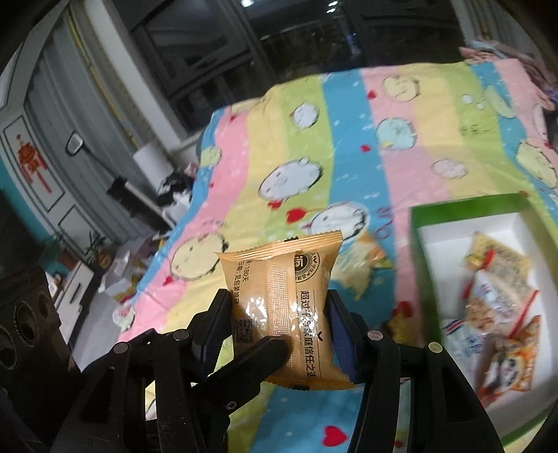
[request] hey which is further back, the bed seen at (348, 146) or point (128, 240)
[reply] point (128, 240)
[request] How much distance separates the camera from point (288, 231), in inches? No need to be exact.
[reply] 15 inches
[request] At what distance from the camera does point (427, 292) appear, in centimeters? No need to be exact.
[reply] 17 centimeters
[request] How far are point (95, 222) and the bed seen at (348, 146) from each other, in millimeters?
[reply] 2476 millimeters
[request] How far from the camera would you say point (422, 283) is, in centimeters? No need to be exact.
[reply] 19 centimeters
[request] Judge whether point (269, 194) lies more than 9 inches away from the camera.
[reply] yes
